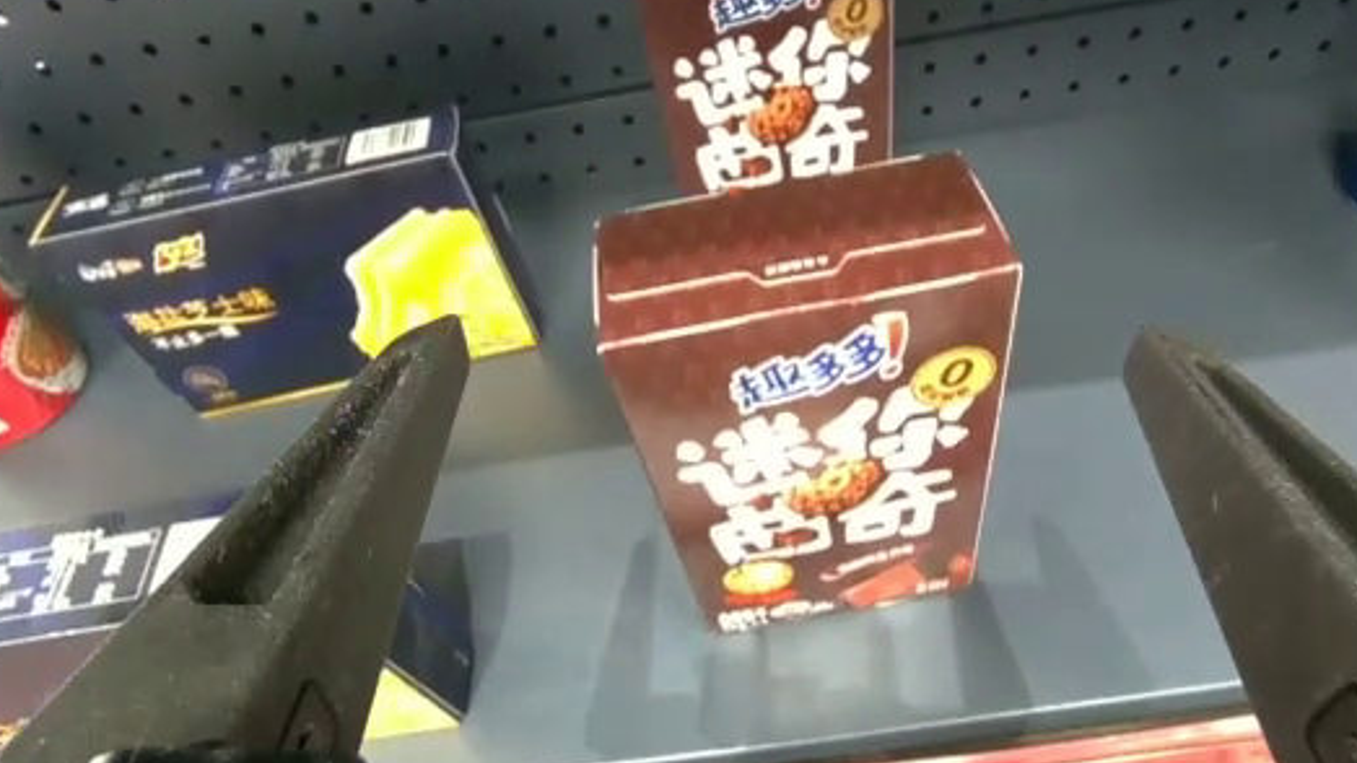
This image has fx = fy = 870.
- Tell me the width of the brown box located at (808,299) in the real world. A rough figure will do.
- 9 cm
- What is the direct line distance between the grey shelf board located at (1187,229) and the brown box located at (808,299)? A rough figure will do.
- 29 cm
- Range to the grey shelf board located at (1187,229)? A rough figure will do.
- 38 cm
